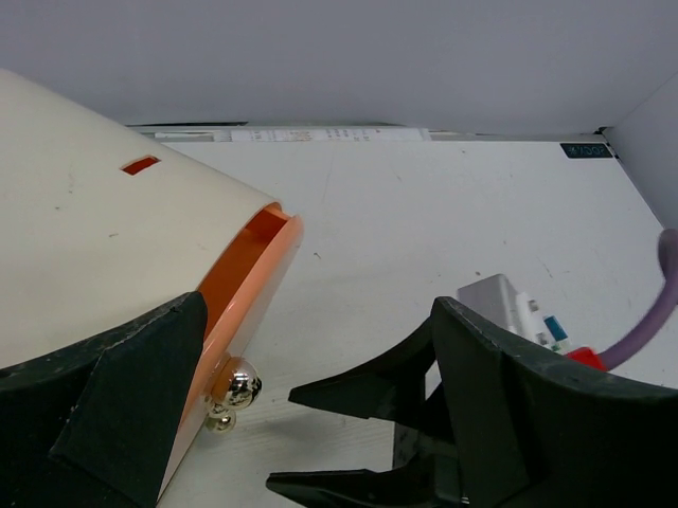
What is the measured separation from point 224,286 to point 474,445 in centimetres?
10.0

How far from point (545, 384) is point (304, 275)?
384 mm

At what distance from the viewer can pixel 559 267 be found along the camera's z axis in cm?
55.9

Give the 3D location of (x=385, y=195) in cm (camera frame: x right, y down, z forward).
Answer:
(7.0, -8.1, 53.7)

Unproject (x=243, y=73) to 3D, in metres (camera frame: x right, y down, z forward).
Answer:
(-0.102, -0.214, 0.479)

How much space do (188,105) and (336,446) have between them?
41.6cm

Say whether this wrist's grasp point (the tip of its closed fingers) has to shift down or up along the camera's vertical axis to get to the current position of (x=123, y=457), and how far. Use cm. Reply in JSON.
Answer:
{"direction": "down", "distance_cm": 2.9}

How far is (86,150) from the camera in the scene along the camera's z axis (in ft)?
0.582

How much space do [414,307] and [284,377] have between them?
167 mm

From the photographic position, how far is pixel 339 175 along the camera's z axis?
53.2cm

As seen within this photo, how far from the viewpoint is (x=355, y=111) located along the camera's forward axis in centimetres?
57.9

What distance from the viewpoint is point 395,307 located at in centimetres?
46.2

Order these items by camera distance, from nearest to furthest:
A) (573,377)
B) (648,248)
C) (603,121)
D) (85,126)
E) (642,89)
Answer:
(573,377) < (85,126) < (648,248) < (642,89) < (603,121)

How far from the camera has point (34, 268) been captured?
0.143m

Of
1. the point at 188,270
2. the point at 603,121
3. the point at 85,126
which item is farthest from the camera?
the point at 603,121

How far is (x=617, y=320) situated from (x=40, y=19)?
2.379 feet

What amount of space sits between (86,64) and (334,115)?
0.299 m

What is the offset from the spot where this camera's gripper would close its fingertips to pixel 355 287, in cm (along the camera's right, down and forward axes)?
(3.2, 1.6, 31.1)

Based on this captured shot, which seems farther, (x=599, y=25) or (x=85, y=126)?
(x=599, y=25)

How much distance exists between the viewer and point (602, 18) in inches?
21.04

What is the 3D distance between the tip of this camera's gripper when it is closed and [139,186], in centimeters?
9.2

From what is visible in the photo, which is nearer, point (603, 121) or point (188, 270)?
point (188, 270)

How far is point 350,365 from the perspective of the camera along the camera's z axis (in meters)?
0.417

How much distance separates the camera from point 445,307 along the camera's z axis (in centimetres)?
13.3

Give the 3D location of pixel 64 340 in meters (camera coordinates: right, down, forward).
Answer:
(-0.087, 0.027, 0.134)

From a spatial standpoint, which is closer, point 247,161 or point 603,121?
point 247,161

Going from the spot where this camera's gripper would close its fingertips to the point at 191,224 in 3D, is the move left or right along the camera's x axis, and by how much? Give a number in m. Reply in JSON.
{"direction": "left", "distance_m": 0.052}
